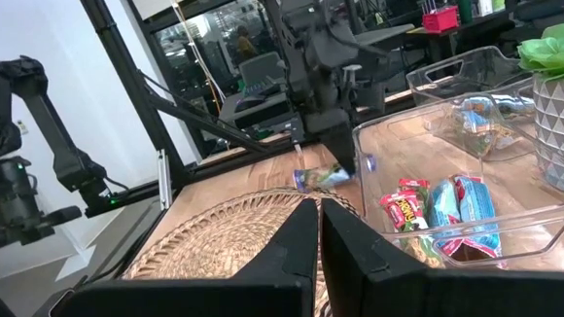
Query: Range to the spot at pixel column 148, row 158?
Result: 146.3 in
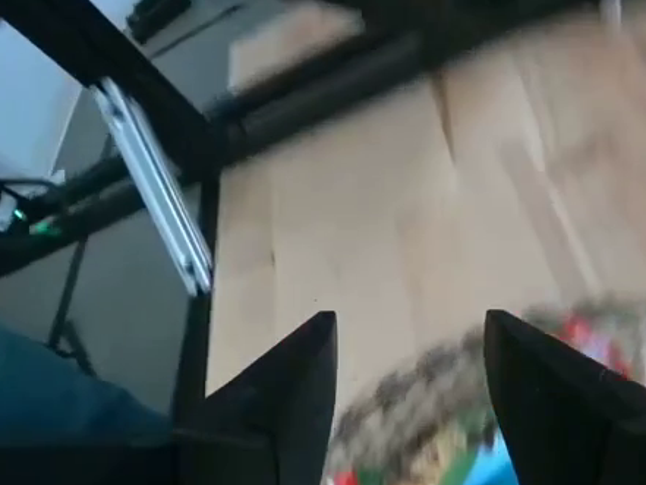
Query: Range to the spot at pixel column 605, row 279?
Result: 8.3 in
